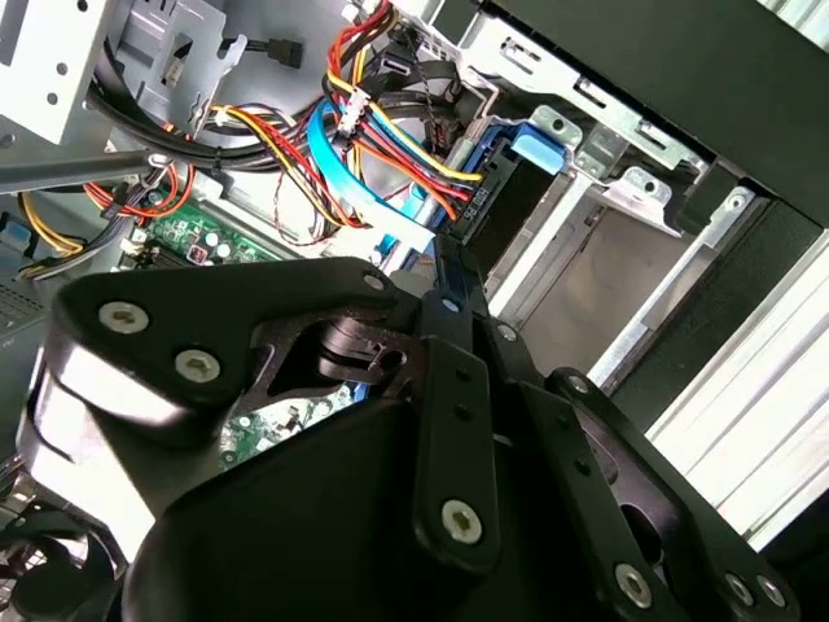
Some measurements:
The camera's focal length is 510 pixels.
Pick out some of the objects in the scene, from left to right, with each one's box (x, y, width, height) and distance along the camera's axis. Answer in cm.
silver metal bracket: [0, 0, 117, 144], 15.9 cm
black cable: [88, 12, 304, 160], 21.7 cm
silver metal bracket: [124, 0, 123, 135], 25.1 cm
green circuit board: [146, 203, 132, 63], 32.6 cm
green circuit board: [220, 385, 134, 85], 37.4 cm
black cable connector: [267, 39, 37, 30], 30.0 cm
blue flat cable: [307, 101, 127, 150], 16.6 cm
black cable: [359, 61, 98, 35], 15.9 cm
silver metal bracket: [459, 13, 246, 157], 14.7 cm
silver metal bracket: [530, 105, 53, 44], 16.1 cm
silver metal bracket: [601, 166, 80, 71], 16.8 cm

